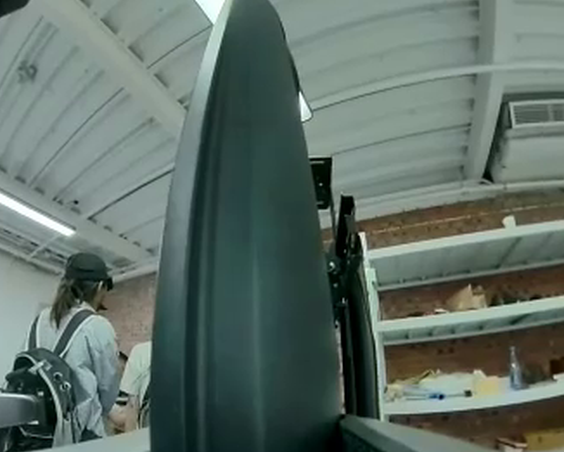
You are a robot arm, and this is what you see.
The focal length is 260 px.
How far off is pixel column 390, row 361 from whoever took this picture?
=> Around 1.62 m.
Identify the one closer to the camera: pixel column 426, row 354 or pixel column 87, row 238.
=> Pixel column 426, row 354.
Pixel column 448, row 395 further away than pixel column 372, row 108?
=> No.
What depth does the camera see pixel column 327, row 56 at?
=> Around 1.54 m.
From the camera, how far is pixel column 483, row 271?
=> Around 1.63 m.
